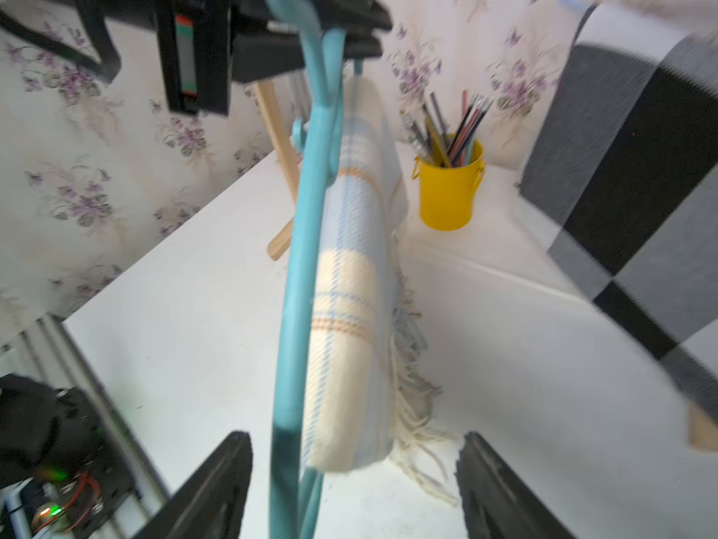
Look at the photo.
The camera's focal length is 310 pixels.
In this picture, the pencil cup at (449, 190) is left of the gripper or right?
The answer is right.

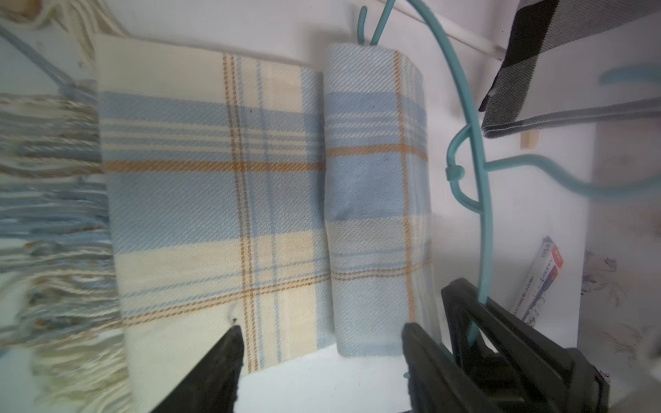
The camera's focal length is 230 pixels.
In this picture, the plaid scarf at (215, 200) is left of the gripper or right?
The answer is left.

